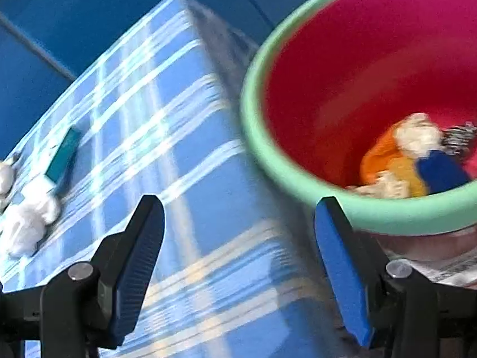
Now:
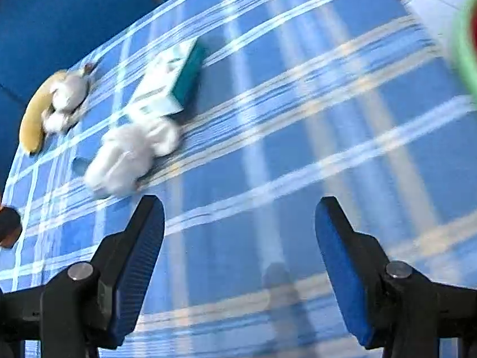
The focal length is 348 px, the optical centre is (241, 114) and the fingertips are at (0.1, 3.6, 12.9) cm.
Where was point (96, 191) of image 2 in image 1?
[9, 255]
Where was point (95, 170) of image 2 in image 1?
[5, 239]
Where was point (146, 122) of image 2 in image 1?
[35, 199]
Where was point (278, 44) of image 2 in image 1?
[120, 121]
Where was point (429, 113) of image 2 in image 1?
[201, 164]
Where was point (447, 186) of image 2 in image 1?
[207, 226]
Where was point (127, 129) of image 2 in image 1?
[22, 205]
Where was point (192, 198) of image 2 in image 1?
[66, 251]
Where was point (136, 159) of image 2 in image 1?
[31, 227]
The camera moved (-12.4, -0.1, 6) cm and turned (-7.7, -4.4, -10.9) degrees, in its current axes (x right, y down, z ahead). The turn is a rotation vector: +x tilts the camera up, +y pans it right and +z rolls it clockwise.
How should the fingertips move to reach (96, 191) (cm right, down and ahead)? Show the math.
In image 1: (9, 255)
Lens distortion: too large to triangulate
Depth ≈ 25.2 cm
Right of the camera ≈ -11.4 cm
Down from the camera ≈ 6.1 cm
Offset = (right, down, depth) - fingertips = (-11.4, 6.1, 25.2) - (0.1, 3.6, 12.9) = (-11.5, 2.5, 12.3) cm
Between the fingers? no
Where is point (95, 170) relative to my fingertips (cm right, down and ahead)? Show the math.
In image 1: (5, 239)
Lens distortion: too large to triangulate
Depth ≈ 25.1 cm
Right of the camera ≈ -11.4 cm
Down from the camera ≈ 4.4 cm
Offset = (right, down, depth) - fingertips = (-11.4, 4.4, 25.1) - (0.1, 3.6, 12.9) = (-11.5, 0.8, 12.2) cm
Between the fingers? no
